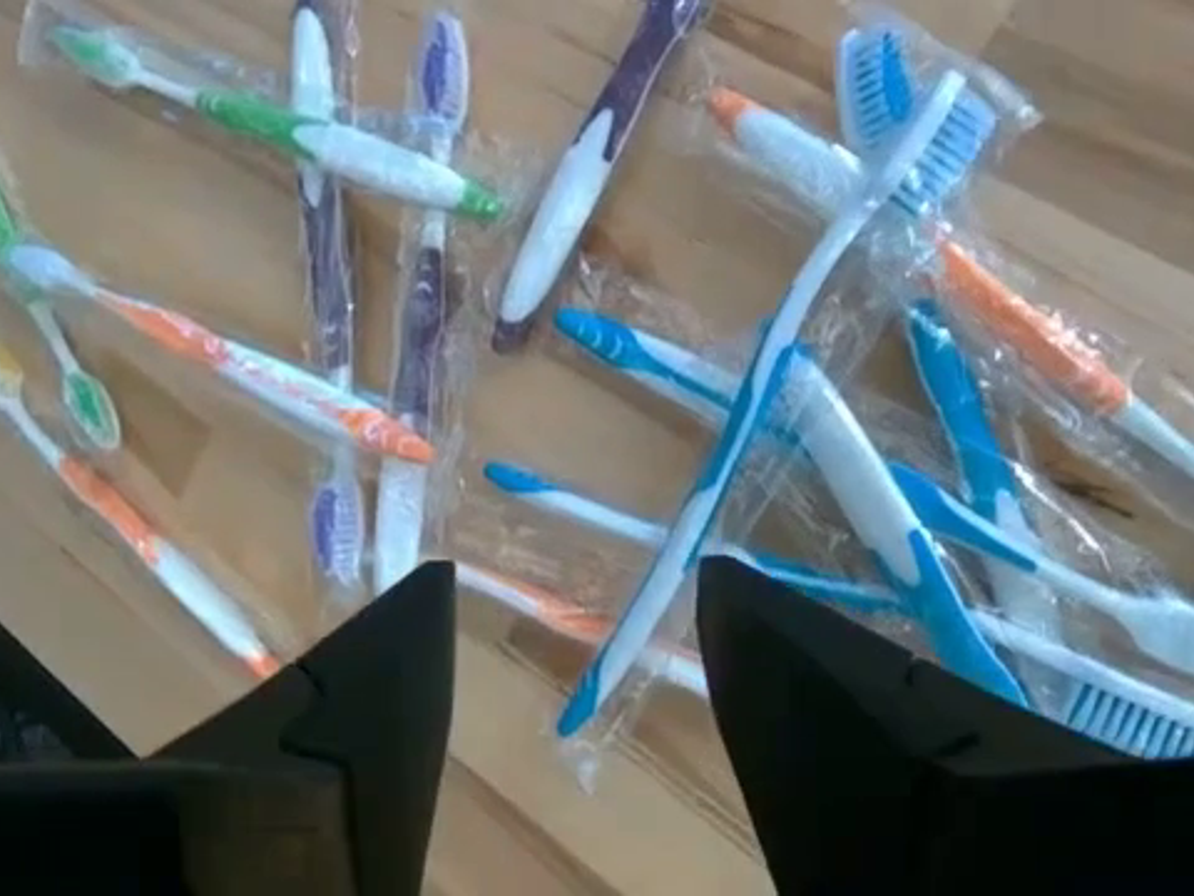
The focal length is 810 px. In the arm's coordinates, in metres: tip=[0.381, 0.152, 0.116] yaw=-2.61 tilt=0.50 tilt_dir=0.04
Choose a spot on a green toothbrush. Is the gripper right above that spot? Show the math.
Green toothbrush: at (90, 409)
Spot straight below the gripper: (730, 480)
Error right in the picture ≈ -0.225 m
Error up in the picture ≈ 0.008 m
Picture right, in the arm's axes = (cos(yaw), sin(yaw)) = (cos(-2.61), sin(-2.61)) = (-0.862, -0.507)
Picture up, in the arm's axes = (-sin(yaw), cos(yaw)) = (0.507, -0.862)
Move = error right × picture right + error up × picture up = -0.225 × (-0.862, -0.507) + 0.008 × (0.507, -0.862) = (0.198, 0.107) m
Target = tip + move = (0.381, 0.152) + (0.198, 0.107) = (0.579, 0.259) m
Distance to move = √(0.198² + 0.107²) = 0.225 m
Lined up (within 0.02 m)? 0.225 ≥ 0.02, so no
